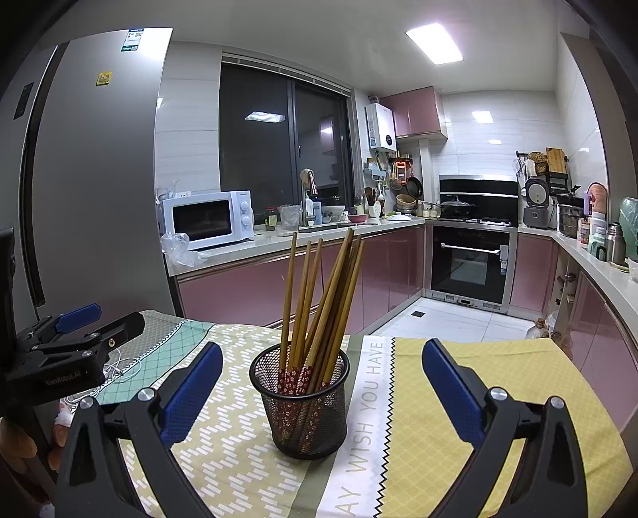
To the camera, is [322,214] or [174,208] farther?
[322,214]

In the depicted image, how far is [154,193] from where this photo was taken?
61.2 centimetres

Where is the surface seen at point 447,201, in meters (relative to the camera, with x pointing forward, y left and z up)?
(2.284, -1.350, 0.804)

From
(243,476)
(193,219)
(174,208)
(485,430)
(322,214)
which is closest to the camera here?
(485,430)

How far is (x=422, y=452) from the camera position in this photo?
185 millimetres

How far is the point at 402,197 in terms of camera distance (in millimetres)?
2658

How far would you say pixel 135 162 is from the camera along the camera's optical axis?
53.5 cm

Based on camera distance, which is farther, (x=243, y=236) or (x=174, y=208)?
(x=243, y=236)

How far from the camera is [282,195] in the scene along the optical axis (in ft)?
6.06

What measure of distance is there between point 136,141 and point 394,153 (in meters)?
2.65

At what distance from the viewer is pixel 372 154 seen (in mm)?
2338

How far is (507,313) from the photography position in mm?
1719

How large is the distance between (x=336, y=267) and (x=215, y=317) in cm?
81.6

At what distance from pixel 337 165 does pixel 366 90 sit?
1063mm

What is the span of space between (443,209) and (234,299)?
217.9 cm

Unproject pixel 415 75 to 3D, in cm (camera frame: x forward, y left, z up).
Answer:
(170.5, -95.4, 201.8)

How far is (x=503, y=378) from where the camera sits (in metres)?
0.25

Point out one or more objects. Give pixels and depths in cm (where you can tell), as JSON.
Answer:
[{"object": "microwave", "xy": [207, 219], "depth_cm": 103.2}, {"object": "white cable", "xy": [116, 369]}, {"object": "oven", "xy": [471, 263], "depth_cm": 194.3}, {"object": "yellow cloth", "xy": [499, 383]}, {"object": "black mesh cup", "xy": [305, 403]}]
